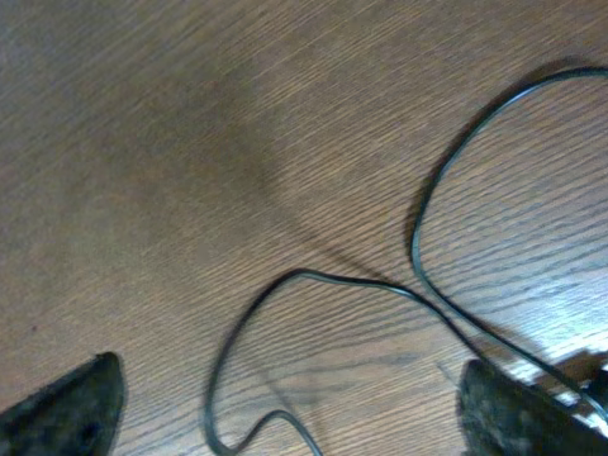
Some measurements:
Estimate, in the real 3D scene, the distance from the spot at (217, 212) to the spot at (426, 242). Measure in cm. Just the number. 9.8
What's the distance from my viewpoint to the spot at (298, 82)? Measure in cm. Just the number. 18.4
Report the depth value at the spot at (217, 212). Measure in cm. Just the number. 19.8
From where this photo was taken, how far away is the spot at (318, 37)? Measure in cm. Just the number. 18.0
